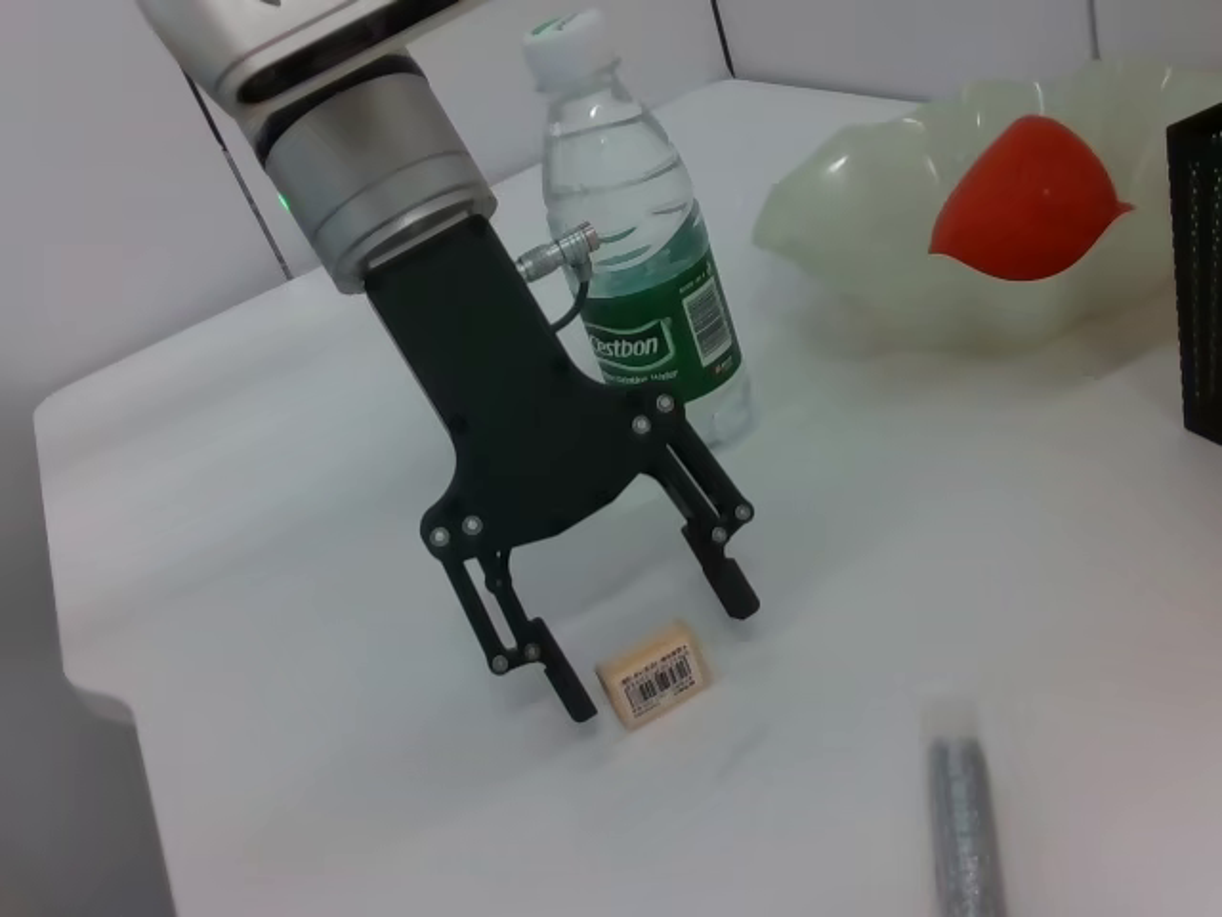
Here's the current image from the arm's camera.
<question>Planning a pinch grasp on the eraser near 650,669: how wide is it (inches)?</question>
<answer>1.3 inches</answer>
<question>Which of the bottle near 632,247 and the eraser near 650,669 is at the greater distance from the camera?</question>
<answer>The bottle</answer>
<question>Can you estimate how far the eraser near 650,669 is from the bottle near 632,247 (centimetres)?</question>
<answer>16.9 centimetres</answer>
